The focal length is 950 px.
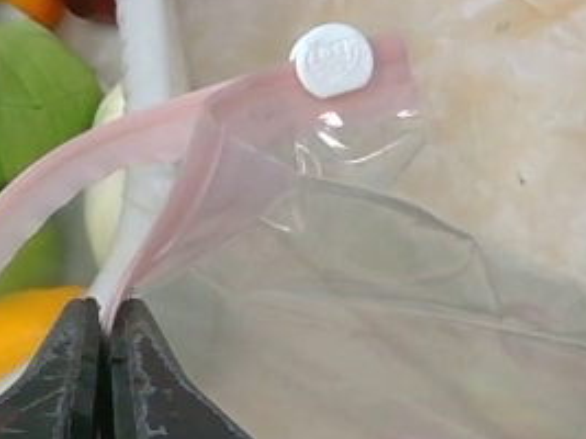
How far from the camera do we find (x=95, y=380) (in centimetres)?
11.1

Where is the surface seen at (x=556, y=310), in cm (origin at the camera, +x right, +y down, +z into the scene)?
(10.7, 3.8, 42.0)

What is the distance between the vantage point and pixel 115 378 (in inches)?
4.45

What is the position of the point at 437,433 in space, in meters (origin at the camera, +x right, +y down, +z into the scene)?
(0.058, 0.088, 0.410)

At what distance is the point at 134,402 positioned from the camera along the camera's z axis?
10.0 centimetres

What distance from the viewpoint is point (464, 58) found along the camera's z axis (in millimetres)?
484

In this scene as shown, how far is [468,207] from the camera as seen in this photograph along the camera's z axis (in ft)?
1.479

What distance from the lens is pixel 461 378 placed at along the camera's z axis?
418mm

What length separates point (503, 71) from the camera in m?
0.475

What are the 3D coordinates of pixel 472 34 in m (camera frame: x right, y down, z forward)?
(0.087, -0.092, 0.488)

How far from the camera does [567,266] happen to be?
429 mm

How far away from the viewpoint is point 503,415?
0.407m
